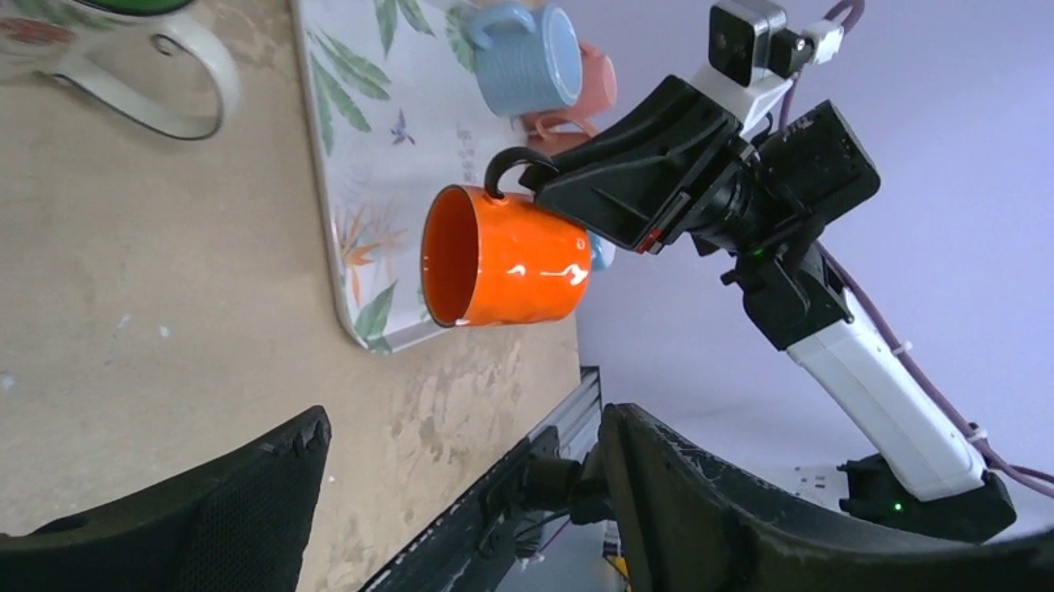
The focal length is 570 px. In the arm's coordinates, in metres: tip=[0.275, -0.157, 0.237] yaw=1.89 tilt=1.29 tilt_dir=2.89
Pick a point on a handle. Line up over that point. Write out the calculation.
Handle: at (179, 33)
Going straight down, the gripper lands at: (41, 398)
Error right in the picture ≈ -0.008 m (measured parallel to the ground, though from here the point appears right of the landing spot)
Error up in the picture ≈ 0.142 m
Picture right, in the arm's axes = (cos(yaw), sin(yaw)) = (cos(1.89), sin(1.89)) = (-0.314, 0.949)
Picture up, in the arm's axes = (-sin(yaw), cos(yaw)) = (-0.949, -0.314)
Move = error right * picture right + error up * picture up = -0.008 * (-0.314, 0.949) + 0.142 * (-0.949, -0.314) = (-0.132, -0.052) m
New position = tip + move = (0.275, -0.157) + (-0.132, -0.052) = (0.143, -0.209) m
Length of the move = sqrt((-0.132)^2 + (-0.052)^2) = 0.142 m
Lined up to begin with (within 0.02 m)? 0.142 >= 0.02, so no
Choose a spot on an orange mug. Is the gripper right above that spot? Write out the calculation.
Orange mug: at (503, 252)
Going straight down, the gripper lands at: (41, 398)
Error right in the picture ≈ 0.147 m
Error up in the picture ≈ 0.081 m
Picture right, in the arm's axes = (cos(yaw), sin(yaw)) = (cos(1.89), sin(1.89)) = (-0.314, 0.949)
Picture up, in the arm's axes = (-sin(yaw), cos(yaw)) = (-0.949, -0.314)
Move = error right * picture right + error up * picture up = 0.147 * (-0.314, 0.949) + 0.081 * (-0.949, -0.314) = (-0.123, 0.114) m
New position = tip + move = (0.275, -0.157) + (-0.123, 0.114) = (0.152, -0.043) m
Length of the move = sqrt((-0.123)^2 + 0.114^2) = 0.168 m
Lined up (within 0.02 m)? 0.168 >= 0.02, so no
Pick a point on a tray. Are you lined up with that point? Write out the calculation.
Tray: at (410, 137)
Going straight down, the gripper lands at: (41, 398)
Error right in the picture ≈ 0.246 m
Error up in the picture ≈ 0.218 m
Picture right, in the arm's axes = (cos(yaw), sin(yaw)) = (cos(1.89), sin(1.89)) = (-0.314, 0.949)
Picture up, in the arm's axes = (-sin(yaw), cos(yaw)) = (-0.949, -0.314)
Move = error right * picture right + error up * picture up = 0.246 * (-0.314, 0.949) + 0.218 * (-0.949, -0.314) = (-0.284, 0.165) m
New position = tip + move = (0.275, -0.157) + (-0.284, 0.165) = (-0.009, 0.008) m
Length of the move = sqrt((-0.284)^2 + 0.165^2) = 0.328 m
Lined up (within 0.02 m)? 0.328 >= 0.02, so no
